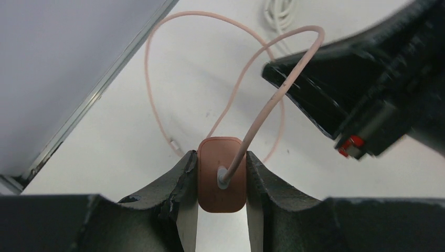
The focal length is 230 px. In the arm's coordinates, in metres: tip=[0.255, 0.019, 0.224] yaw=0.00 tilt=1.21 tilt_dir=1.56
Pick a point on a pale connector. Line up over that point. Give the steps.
Pale connector: pixel (222, 176)
Spot straight below the gripper: (223, 156)
Gap right in the image ≈ 0.000 m
Gap up in the image ≈ -0.015 m
Image right, in the arm's axes = (cos(yaw), sin(yaw)) = (cos(0.00), sin(0.00)) = (1.000, 0.000)
Image up, in the arm's axes = (-sin(yaw), cos(yaw)) = (0.000, 1.000)
Move = gap right * image right + gap up * image up = 0.000 * (1.000, 0.000) + (-0.015) * (0.000, 1.000) = (0.000, -0.015) m
Goal = tip + move = (0.255, 0.019) + (0.000, -0.015) = (0.255, 0.004) m
Distance to move = sqrt(0.000^2 + (-0.015)^2) = 0.015 m
Lined up already (within 0.02 m)? 0.015 < 0.02, so yes
